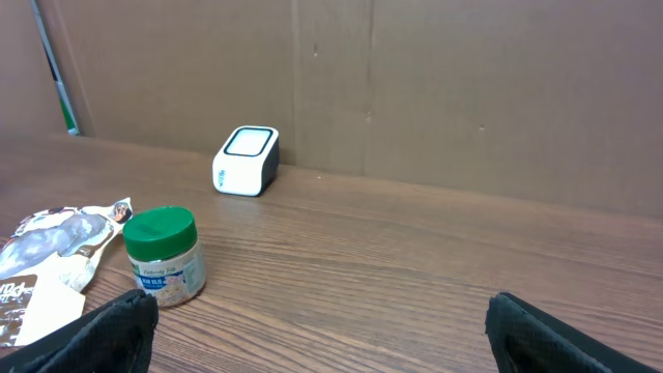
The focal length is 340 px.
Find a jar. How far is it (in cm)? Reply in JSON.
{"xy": [164, 249], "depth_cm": 31.0}
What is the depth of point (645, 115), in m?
0.467
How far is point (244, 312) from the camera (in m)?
0.336
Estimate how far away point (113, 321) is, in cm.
7.6
